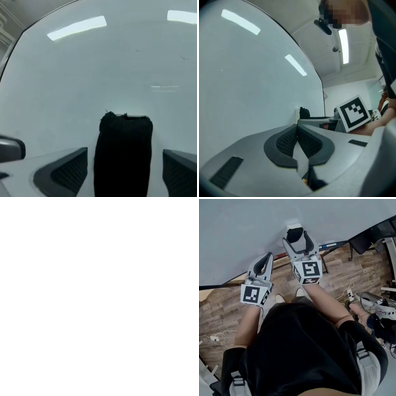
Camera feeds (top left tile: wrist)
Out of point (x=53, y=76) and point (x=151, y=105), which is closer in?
Closer: point (x=151, y=105)
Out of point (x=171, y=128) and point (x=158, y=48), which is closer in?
Closer: point (x=171, y=128)
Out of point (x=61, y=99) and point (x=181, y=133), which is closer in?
Closer: point (x=181, y=133)
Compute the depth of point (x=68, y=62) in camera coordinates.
211 mm from the camera.
